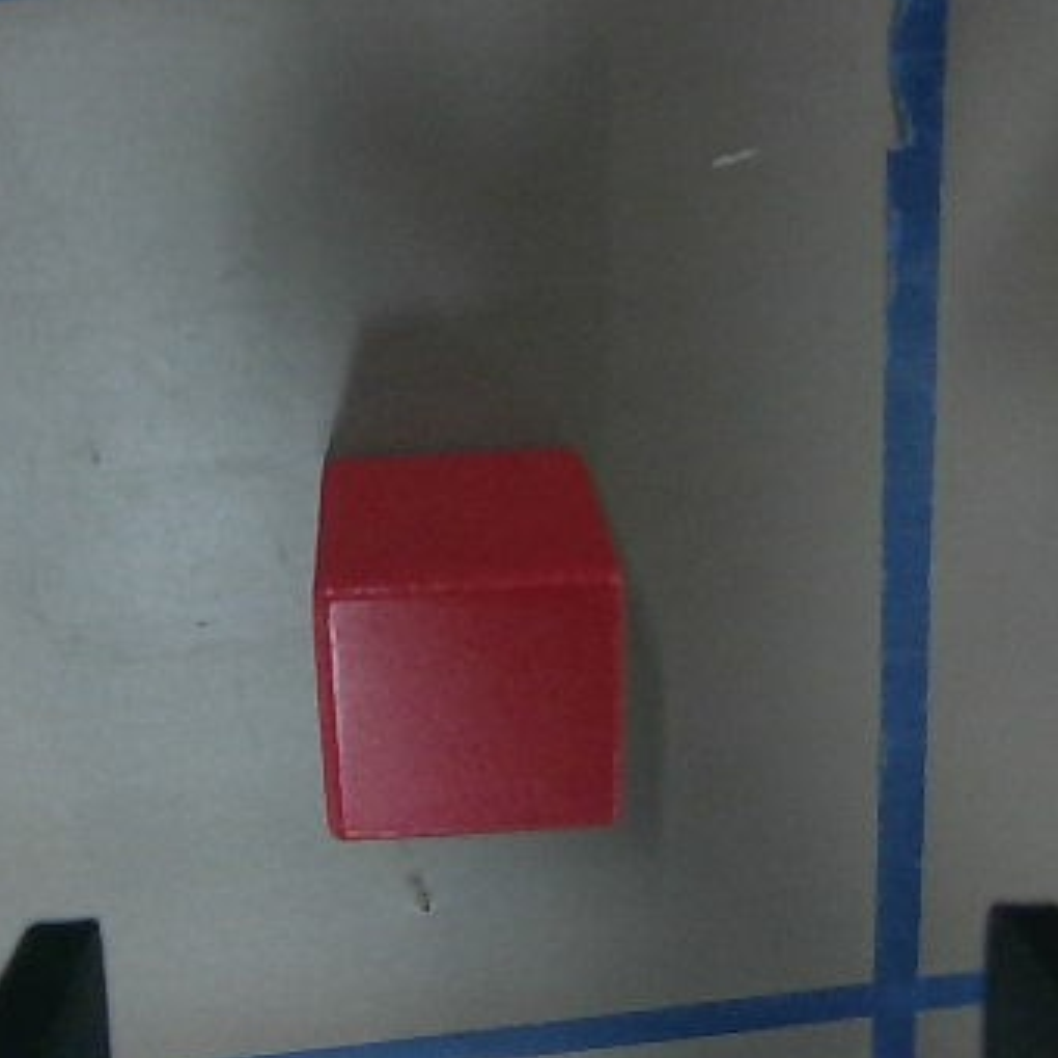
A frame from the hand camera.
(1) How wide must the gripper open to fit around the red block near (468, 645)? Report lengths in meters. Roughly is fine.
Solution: roughly 0.05 m
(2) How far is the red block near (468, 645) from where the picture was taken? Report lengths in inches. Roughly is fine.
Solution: roughly 9 in
